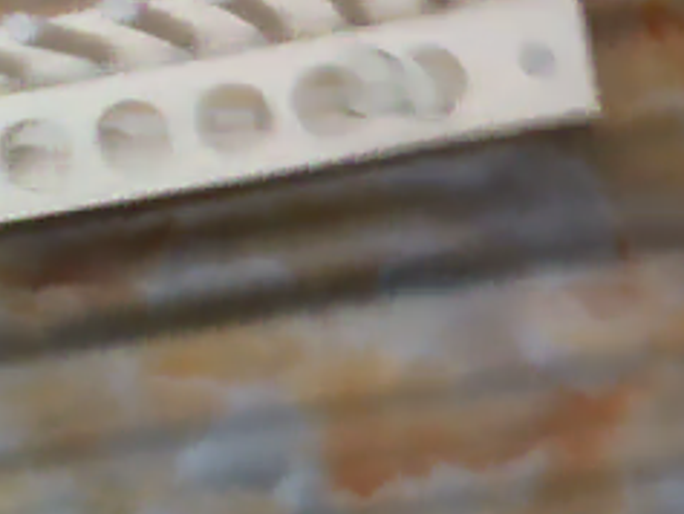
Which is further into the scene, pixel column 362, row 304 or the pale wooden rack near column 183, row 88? pixel column 362, row 304
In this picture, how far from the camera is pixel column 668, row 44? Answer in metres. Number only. 0.45
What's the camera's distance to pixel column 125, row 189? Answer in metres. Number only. 0.40
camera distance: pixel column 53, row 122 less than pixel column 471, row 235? Yes
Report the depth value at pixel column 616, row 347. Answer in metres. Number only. 0.46
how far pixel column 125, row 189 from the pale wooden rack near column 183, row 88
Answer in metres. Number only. 0.03
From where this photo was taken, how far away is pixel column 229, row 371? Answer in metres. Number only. 0.48
